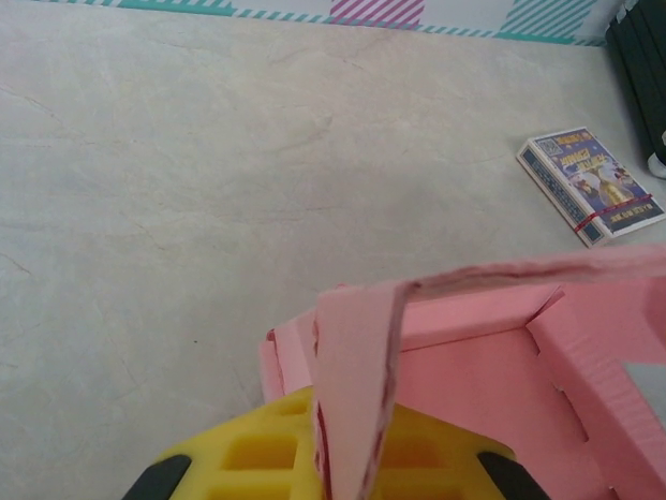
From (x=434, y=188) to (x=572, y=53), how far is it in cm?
25.5

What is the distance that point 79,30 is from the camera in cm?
30.0

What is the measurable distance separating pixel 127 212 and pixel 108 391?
0.315 feet

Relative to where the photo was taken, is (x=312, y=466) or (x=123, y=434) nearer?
(x=312, y=466)

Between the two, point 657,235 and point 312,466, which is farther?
point 657,235

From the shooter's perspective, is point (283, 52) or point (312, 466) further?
point (283, 52)

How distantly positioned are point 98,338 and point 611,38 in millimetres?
497

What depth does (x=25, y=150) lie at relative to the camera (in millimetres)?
238

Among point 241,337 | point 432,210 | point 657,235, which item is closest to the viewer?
point 241,337

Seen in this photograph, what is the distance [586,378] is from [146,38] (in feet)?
1.184

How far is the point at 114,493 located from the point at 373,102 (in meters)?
0.282

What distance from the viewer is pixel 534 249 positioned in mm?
268

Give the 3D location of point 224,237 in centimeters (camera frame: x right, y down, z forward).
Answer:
(-6.0, -0.7, 23.2)

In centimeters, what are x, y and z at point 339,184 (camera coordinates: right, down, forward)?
(0.4, -4.2, 26.7)

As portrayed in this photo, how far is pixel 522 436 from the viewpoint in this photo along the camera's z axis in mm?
211

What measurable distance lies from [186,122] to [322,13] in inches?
7.23

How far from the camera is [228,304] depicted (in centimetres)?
21.2

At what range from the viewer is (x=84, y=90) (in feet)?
0.886

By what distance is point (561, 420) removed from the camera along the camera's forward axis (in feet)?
0.718

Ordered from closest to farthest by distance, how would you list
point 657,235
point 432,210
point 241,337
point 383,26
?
point 241,337 < point 432,210 < point 657,235 < point 383,26

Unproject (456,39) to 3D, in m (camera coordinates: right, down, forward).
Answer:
(0.112, -0.192, 0.383)

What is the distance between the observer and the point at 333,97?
31.0 cm

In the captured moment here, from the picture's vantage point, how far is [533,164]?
297mm
